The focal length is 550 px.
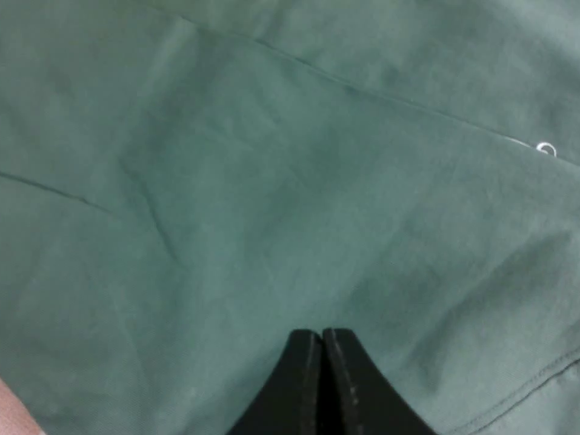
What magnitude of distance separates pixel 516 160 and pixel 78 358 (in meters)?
0.208

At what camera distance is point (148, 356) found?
0.234m

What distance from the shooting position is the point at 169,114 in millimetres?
265

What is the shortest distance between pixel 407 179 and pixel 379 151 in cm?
1.8

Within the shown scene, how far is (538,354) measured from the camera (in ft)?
0.703

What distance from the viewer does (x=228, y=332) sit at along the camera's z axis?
231 millimetres

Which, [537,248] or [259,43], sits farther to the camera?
[259,43]

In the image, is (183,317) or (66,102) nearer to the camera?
(183,317)

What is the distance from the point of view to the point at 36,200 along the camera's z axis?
0.861 feet

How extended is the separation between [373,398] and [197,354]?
159 millimetres

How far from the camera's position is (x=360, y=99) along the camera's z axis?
254 mm

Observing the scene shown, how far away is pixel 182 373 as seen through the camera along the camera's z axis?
23.2 centimetres

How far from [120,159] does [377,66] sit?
0.128m

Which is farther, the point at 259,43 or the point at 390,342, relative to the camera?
the point at 259,43

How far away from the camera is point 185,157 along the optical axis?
25.8 centimetres

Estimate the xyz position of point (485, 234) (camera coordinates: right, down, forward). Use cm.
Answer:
(8.2, 0.7, 23.0)

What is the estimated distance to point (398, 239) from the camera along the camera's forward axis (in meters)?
0.233

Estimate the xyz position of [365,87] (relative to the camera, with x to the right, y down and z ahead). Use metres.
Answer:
(0.035, -0.060, 0.255)

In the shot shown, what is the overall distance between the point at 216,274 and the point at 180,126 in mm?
75

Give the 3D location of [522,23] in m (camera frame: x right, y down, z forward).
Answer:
(0.108, -0.090, 0.257)

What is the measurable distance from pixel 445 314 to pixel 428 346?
1.5 cm
